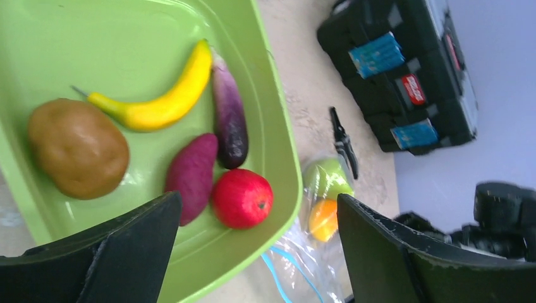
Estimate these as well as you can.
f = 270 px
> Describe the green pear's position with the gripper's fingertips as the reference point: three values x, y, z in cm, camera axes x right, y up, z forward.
(9.9, -1.1, 31.0)
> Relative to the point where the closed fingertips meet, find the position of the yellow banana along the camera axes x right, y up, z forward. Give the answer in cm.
(-12.6, 6.3, 14.5)
